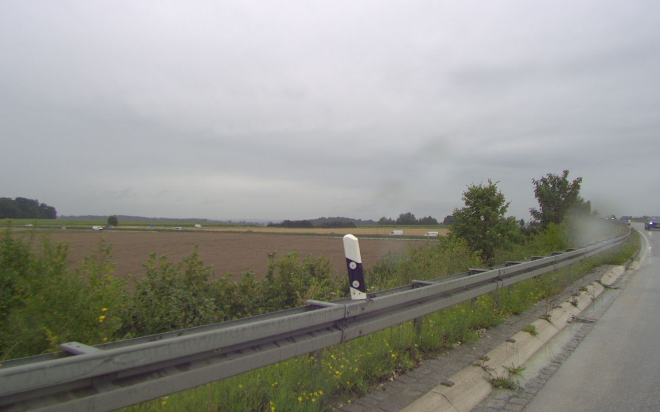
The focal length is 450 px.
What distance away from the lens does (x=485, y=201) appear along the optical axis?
23.2 meters

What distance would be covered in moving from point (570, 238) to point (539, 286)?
20.2 metres

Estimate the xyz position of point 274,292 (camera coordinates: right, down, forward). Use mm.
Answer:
(-1331, 1994, 10522)

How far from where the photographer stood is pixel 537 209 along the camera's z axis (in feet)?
113

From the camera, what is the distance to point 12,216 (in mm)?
4934

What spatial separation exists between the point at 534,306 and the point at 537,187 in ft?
99.6

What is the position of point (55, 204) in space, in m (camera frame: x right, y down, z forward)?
(-3.41, -0.02, 5.37)

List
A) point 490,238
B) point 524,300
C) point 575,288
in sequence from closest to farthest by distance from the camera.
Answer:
1. point 524,300
2. point 575,288
3. point 490,238

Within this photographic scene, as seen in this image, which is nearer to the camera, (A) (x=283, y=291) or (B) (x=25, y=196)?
(B) (x=25, y=196)

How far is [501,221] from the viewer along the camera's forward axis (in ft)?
74.6

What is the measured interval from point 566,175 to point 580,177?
0.95 m

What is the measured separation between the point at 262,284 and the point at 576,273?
8.20 meters

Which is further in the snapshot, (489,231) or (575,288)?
(489,231)

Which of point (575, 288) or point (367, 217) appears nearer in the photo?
point (367, 217)

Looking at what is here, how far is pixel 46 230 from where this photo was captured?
5184 millimetres

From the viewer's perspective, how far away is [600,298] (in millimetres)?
9639

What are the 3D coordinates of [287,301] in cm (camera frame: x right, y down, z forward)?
(-95, 205, 989)

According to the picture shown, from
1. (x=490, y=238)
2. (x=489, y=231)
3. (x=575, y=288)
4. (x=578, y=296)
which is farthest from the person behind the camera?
(x=490, y=238)

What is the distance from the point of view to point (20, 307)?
188 inches

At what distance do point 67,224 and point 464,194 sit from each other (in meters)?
21.0

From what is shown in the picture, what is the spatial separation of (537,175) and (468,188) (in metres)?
14.7

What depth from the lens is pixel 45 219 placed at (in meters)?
5.24

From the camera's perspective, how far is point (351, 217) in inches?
150
